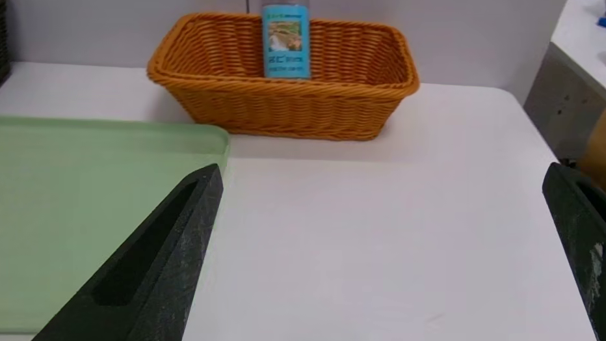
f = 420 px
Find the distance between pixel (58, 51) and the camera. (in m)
0.653 metres
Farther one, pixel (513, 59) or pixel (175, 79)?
pixel (513, 59)
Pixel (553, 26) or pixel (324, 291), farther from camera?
pixel (553, 26)
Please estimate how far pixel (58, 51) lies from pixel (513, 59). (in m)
0.672 metres
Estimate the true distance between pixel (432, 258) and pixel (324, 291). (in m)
0.107 metres
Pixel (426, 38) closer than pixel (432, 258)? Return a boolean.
false
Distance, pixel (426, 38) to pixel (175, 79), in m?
0.361 metres
